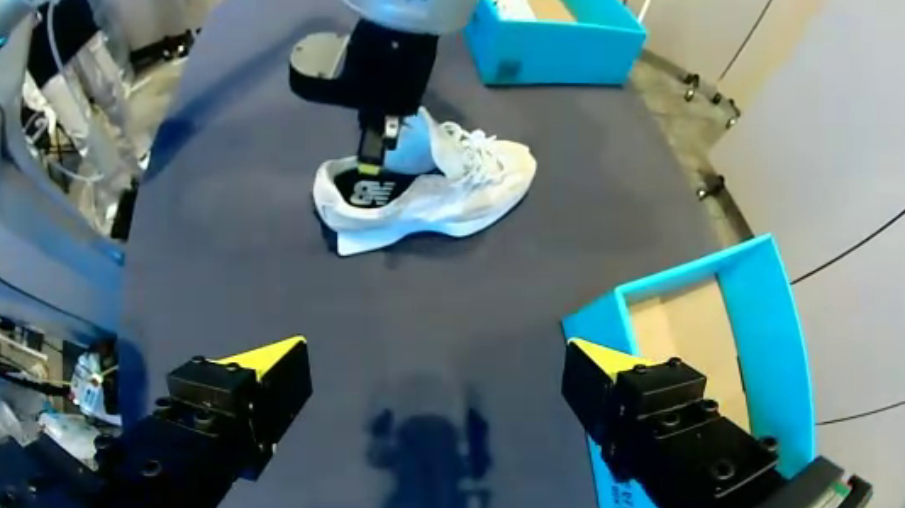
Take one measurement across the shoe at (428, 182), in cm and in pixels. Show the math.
Real span ~ 23.9 cm
Endpoints: (337, 233), (503, 141)
Apparent span = sqrt((503 - 337)**2 + (233 - 141)**2) = 190 px
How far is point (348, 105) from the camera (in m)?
0.266
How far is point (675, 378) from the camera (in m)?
0.075
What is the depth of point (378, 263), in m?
0.442
